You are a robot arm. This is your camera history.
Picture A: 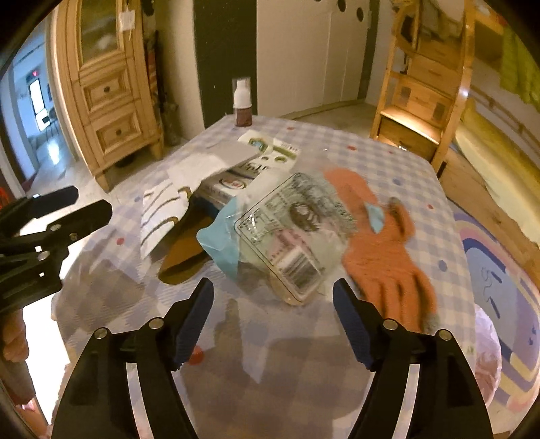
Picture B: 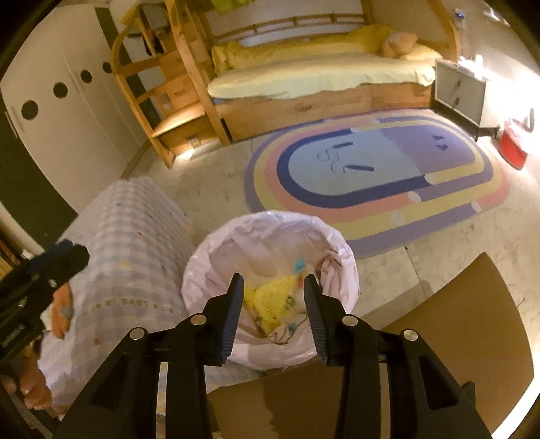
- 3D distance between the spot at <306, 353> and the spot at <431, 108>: 1737 mm.
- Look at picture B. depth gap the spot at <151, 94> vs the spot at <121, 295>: 877 mm.
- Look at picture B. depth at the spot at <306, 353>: 227 mm.
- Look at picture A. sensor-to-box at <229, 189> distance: 153 mm.
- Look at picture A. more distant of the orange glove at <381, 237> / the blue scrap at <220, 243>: The orange glove.
